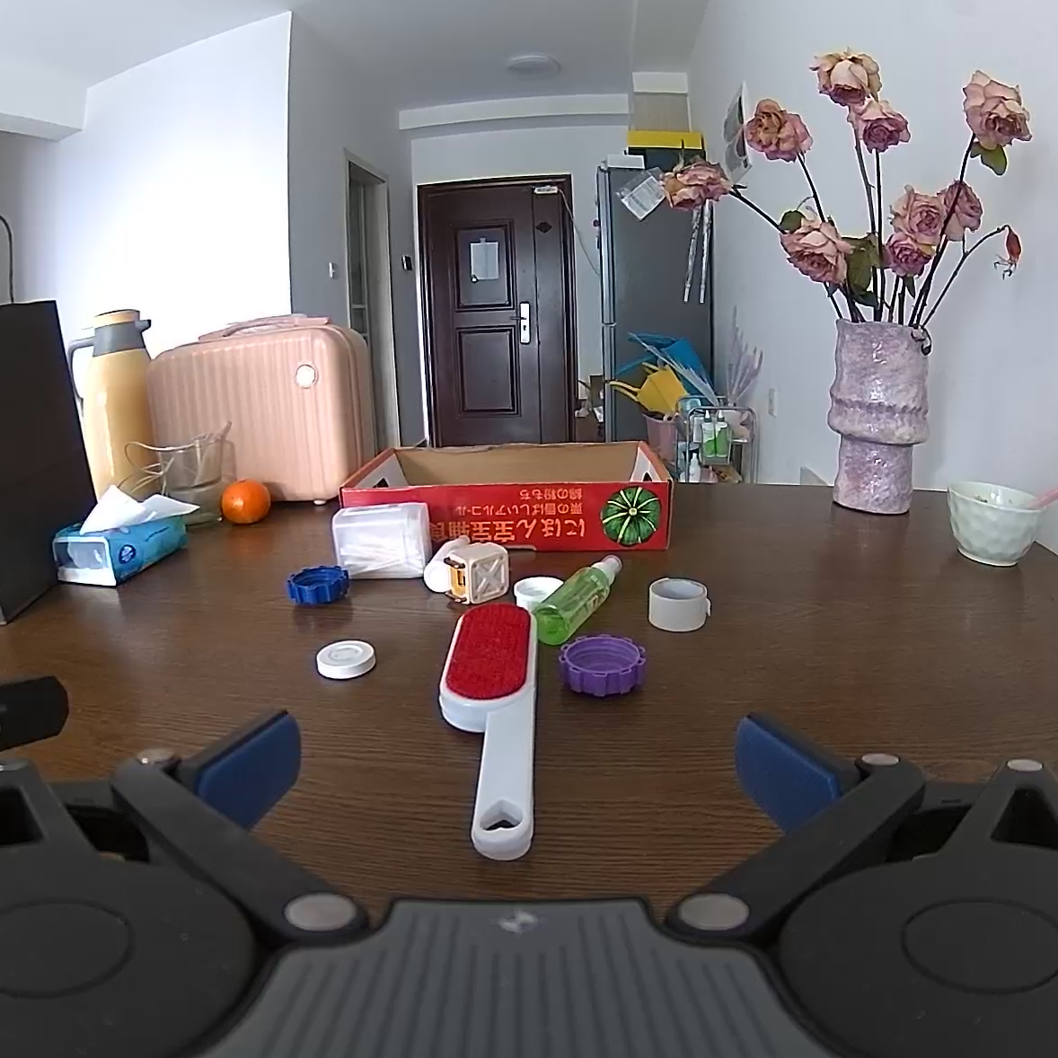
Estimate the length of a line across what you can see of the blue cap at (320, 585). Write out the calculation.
Actual span ≈ 5.5 cm
Opposite edges: (286, 589), (350, 583)
Span in pixels = sqrt((350 - 286)^2 + (589 - 583)^2) = 64 px
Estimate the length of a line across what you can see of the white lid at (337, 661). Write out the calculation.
Actual span ≈ 4.1 cm
Opposite edges: (315, 665), (375, 655)
Span in pixels = sqrt((375 - 315)^2 + (665 - 655)^2) = 61 px
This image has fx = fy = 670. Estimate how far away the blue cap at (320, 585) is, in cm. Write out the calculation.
Distance = focal length * actual span / span in pixels = 670 * 5.5 / 64 = 57.6 cm
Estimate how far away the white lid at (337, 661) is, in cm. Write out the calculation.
Distance = focal length * actual span / span in pixels = 670 * 4.1 / 61 = 45.0 cm
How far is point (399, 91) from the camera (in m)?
3.64
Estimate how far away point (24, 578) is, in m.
0.55
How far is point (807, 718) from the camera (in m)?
0.36
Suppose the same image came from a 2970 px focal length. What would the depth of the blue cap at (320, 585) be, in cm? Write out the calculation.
Distance = focal length * actual span / span in pixels = 2970 * 5.5 / 64 = 255.2 cm
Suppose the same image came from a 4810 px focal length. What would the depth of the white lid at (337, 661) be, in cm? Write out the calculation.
Distance = focal length * actual span / span in pixels = 4810 * 4.1 / 61 = 323.3 cm
